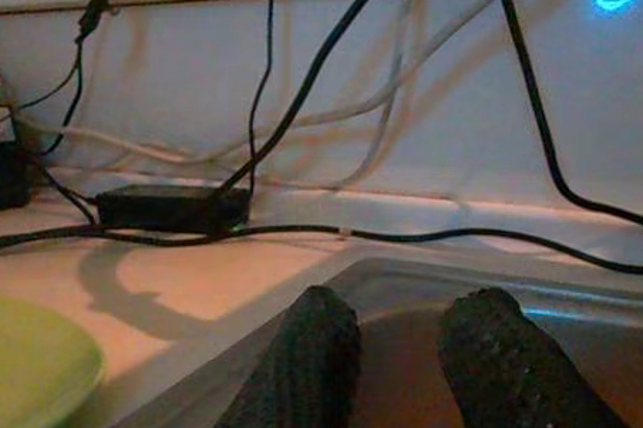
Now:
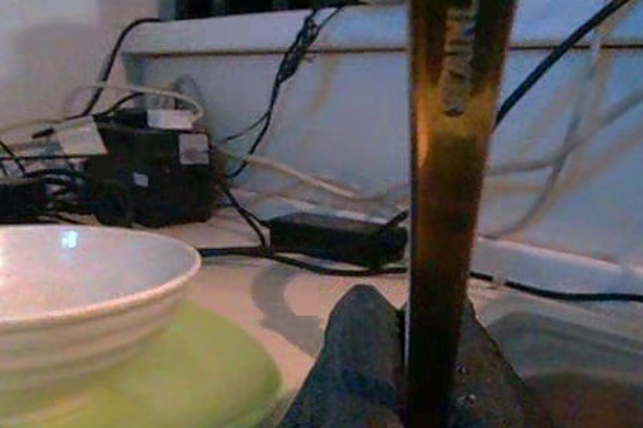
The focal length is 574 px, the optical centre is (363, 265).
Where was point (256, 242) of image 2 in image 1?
[84, 221]
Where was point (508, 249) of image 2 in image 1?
[350, 199]
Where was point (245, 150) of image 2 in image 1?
[56, 121]
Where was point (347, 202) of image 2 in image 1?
[181, 169]
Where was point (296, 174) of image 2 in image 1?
[120, 143]
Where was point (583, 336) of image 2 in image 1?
[428, 273]
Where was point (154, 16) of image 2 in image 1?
out of view
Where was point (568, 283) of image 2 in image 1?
[411, 225]
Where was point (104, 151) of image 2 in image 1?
out of view
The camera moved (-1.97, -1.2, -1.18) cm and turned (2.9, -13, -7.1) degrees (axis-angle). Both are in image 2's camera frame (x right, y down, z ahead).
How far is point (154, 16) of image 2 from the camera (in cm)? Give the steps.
Same point in image 1: out of view, so can't triangulate
Depth ≈ 79.6 cm
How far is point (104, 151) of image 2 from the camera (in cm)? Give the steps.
Same point in image 1: out of view, so can't triangulate
Depth ≈ 62.8 cm
